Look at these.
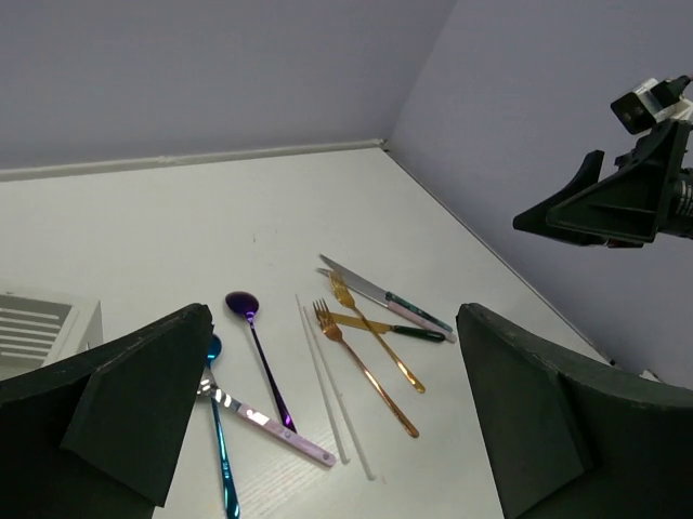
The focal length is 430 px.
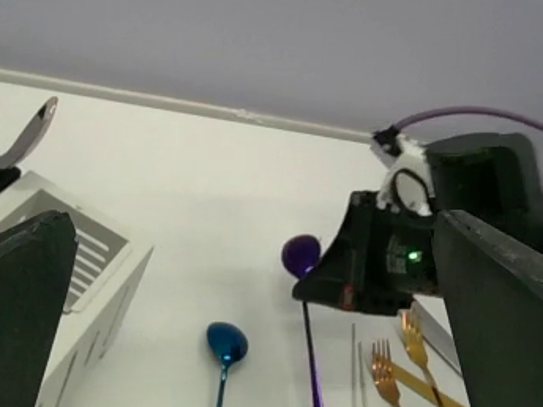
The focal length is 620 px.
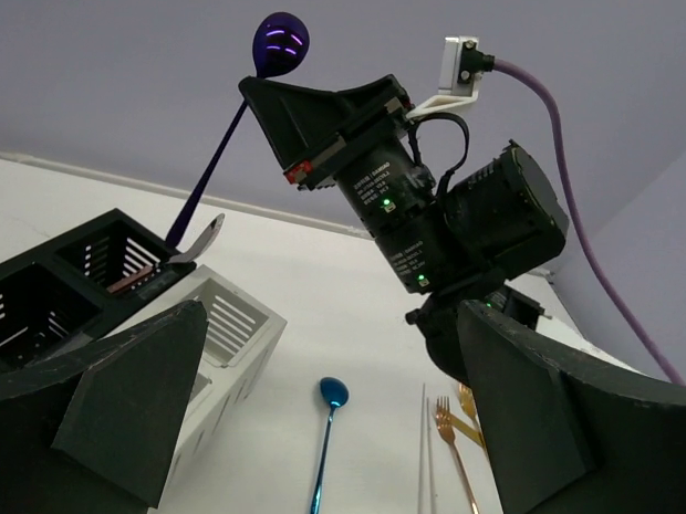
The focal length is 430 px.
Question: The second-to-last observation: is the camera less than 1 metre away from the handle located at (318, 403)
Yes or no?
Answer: yes

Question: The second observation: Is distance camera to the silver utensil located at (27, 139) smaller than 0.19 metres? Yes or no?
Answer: no

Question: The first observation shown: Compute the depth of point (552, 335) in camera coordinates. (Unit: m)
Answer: Looks like 0.738 metres.

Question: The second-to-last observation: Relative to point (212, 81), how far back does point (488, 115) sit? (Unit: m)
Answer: Point (488, 115) sits 0.178 metres further back.

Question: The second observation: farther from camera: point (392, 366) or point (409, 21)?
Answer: Point (409, 21).

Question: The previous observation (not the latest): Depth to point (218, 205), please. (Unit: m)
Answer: Approximately 0.690 metres.

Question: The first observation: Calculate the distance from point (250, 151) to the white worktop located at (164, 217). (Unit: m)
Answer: The distance is about 0.264 metres.

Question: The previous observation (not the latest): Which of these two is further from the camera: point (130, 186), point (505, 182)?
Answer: Point (130, 186) sits farther back.

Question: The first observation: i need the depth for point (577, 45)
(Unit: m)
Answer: 0.716 metres or so.

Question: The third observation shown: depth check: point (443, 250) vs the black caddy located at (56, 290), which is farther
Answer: The black caddy located at (56, 290).

